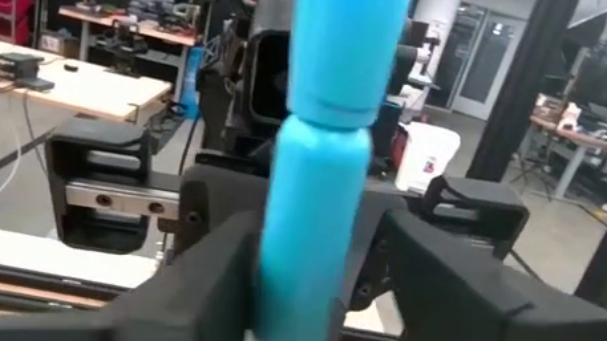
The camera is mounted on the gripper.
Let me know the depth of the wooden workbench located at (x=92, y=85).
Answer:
About 6 feet.
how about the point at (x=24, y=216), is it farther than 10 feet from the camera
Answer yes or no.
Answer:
No.
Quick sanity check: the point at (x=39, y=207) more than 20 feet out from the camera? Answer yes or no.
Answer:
No.
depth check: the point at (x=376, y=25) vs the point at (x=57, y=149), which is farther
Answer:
The point at (x=57, y=149).
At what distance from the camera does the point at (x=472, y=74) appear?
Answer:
About 17 feet.
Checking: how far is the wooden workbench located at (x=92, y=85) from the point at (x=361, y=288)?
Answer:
About 7 feet.
